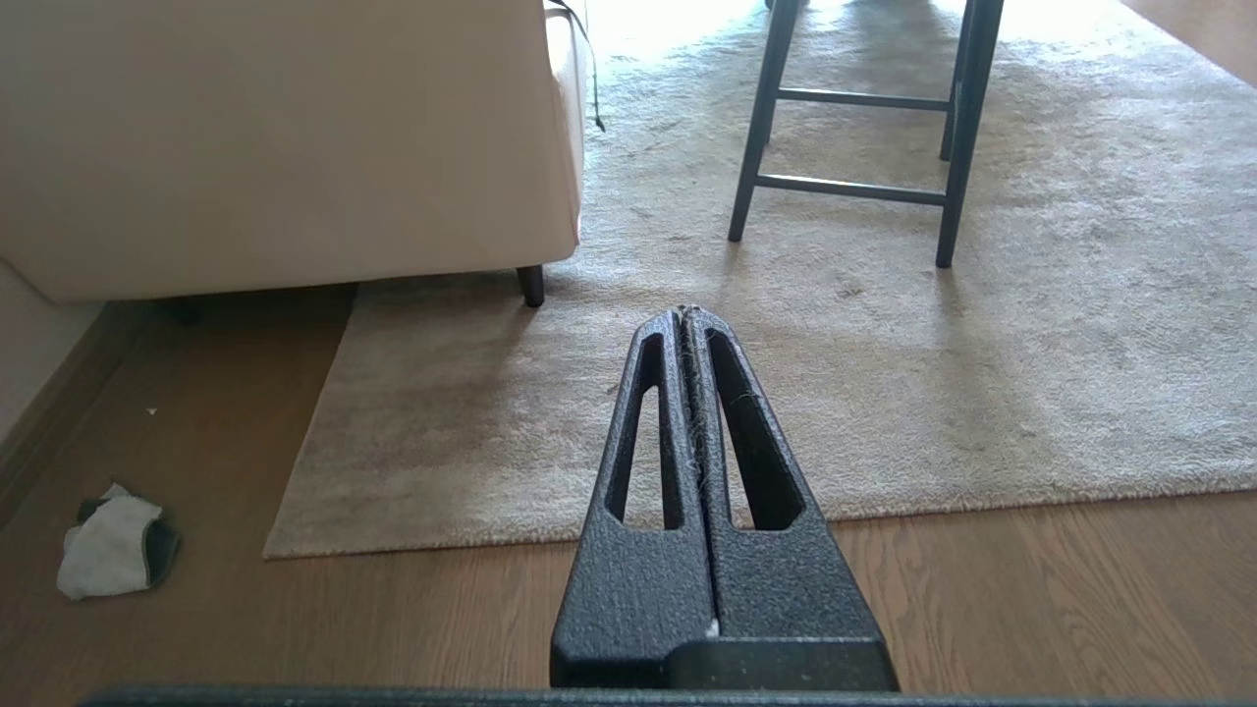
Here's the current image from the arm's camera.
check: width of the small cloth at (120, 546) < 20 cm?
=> Yes
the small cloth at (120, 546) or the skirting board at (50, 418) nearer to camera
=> small cloth
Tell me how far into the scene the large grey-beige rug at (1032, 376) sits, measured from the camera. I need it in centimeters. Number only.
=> 93.0
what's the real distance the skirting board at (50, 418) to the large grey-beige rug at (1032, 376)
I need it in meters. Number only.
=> 1.498
